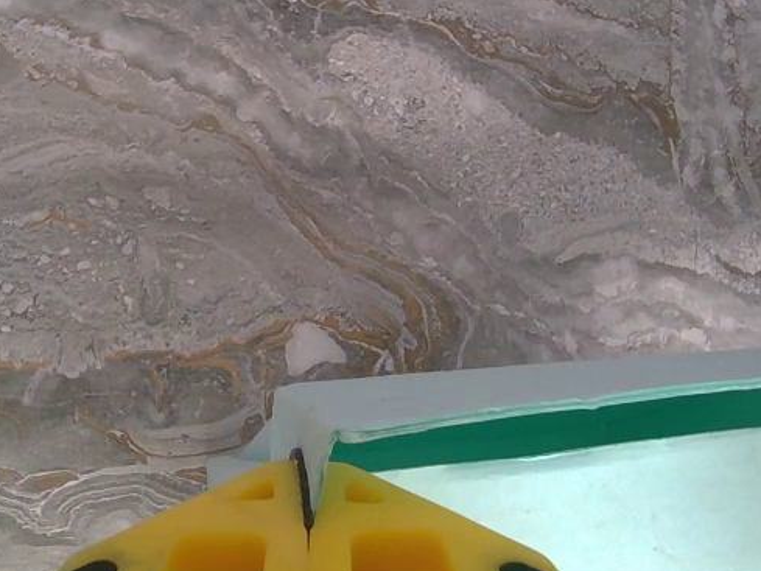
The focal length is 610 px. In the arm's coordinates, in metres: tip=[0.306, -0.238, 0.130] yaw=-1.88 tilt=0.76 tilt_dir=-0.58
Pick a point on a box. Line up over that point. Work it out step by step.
Box: pixel (571, 517)
Going straight down, the gripper lands at: (223, 473)
Offset right in the image ≈ 0.066 m
Offset up in the image ≈ -0.007 m
Image right, in the arm's axes = (cos(yaw), sin(yaw)) = (cos(-1.88), sin(-1.88)) = (-0.304, -0.953)
Image up, in the arm's axes = (-sin(yaw), cos(yaw)) = (0.953, -0.304)
Move = offset right × image right + offset up × image up = 0.066 × (-0.304, -0.953) + (-0.007) × (0.953, -0.304) = (-0.027, -0.061) m
Target = tip + move = (0.306, -0.238) + (-0.027, -0.061) = (0.279, -0.299) m
Distance to move = √((-0.027)² + (-0.061)²) = 0.067 m
Lined up before the move (within 0.02 m)? 0.067 ≥ 0.02, so no
